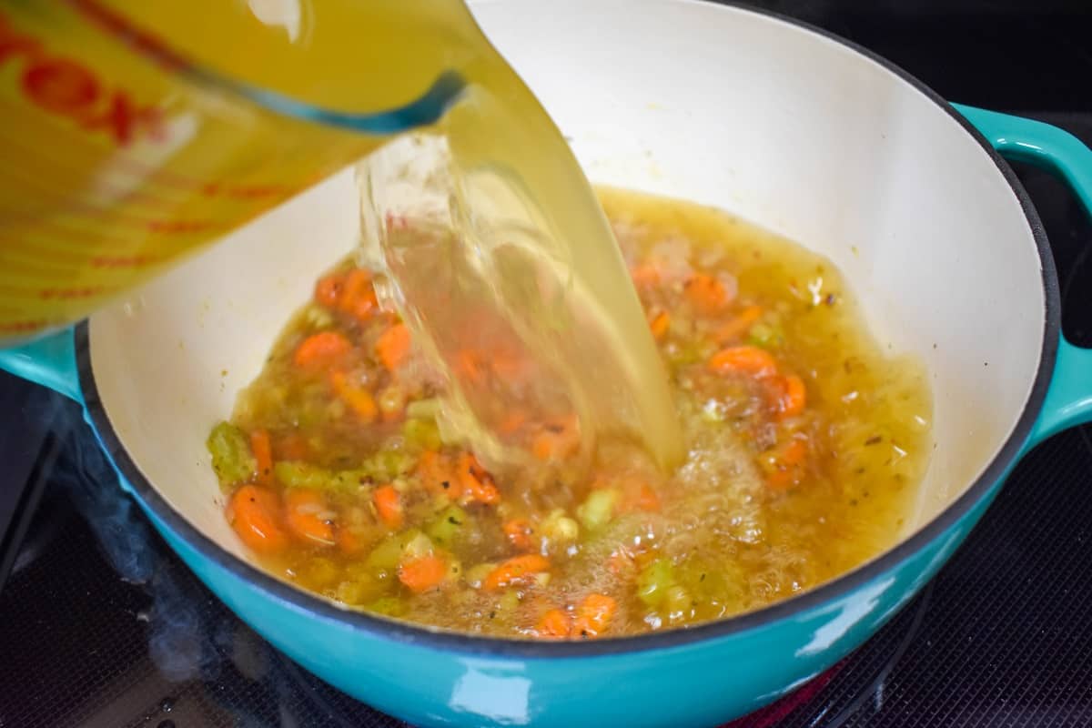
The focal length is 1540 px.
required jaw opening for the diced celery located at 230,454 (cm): 1.1
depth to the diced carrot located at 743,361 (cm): 45.1
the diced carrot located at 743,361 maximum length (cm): 2.0
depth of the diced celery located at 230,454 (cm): 42.0
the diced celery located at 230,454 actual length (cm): 1.7
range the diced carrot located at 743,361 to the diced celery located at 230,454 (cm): 14.9
